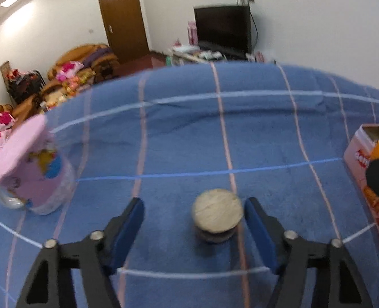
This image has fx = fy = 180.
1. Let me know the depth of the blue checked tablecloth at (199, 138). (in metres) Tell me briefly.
Looks like 0.185 m.
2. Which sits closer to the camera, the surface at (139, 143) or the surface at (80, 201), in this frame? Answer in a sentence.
The nearer one is the surface at (80, 201).
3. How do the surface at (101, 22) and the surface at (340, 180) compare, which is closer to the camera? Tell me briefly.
The surface at (340, 180), it seems.
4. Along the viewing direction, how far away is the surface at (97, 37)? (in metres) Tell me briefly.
Approximately 2.773 m.
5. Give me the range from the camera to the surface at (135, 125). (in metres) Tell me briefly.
0.199 m.
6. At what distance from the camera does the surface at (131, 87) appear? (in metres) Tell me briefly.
Approximately 0.201 m.
